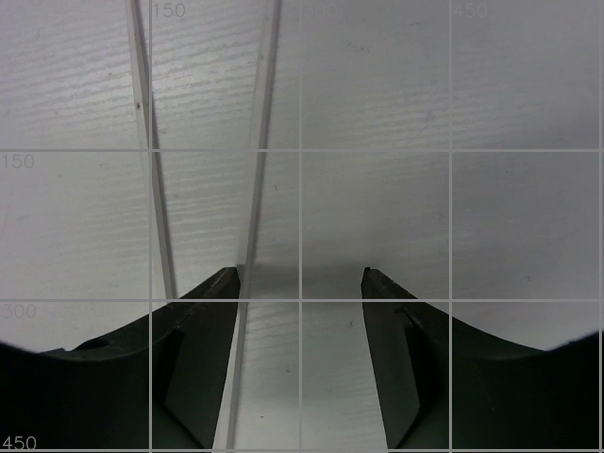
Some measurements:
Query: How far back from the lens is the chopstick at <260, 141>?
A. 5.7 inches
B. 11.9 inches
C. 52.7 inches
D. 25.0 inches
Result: A
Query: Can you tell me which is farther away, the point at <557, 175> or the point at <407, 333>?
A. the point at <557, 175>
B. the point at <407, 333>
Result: A
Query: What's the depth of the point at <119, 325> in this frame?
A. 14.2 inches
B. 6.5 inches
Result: B
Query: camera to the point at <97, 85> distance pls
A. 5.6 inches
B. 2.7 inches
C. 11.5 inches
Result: A
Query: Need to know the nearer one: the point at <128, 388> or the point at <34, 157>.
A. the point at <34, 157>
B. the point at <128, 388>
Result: B
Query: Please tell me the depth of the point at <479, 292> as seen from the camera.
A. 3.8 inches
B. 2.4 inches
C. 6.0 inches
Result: C
